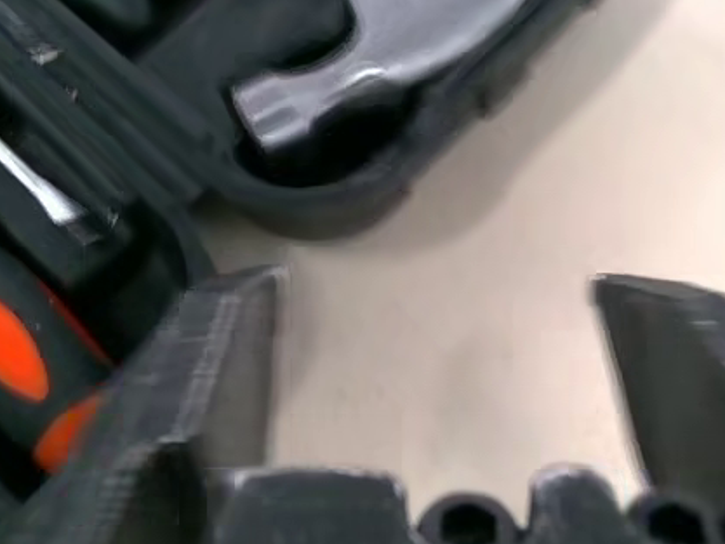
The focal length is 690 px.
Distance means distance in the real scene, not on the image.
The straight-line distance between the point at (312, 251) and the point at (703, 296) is 11 cm.
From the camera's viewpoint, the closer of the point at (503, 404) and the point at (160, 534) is the point at (160, 534).
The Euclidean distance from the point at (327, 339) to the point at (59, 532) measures 10 cm.
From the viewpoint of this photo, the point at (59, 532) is 7 cm away.
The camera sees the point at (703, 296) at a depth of 8 cm.
